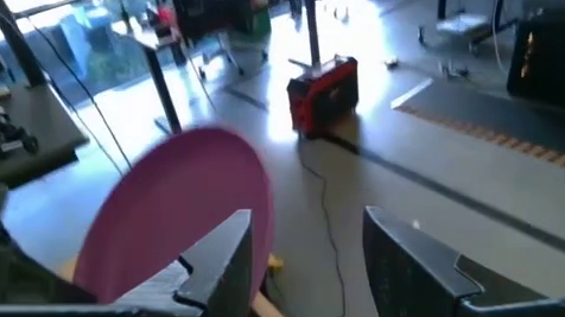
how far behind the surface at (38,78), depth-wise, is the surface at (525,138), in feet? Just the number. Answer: 3.7
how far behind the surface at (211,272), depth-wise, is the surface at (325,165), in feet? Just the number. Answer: 7.5
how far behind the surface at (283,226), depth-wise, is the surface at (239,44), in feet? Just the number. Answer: 6.8
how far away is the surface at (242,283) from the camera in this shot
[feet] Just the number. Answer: 0.3
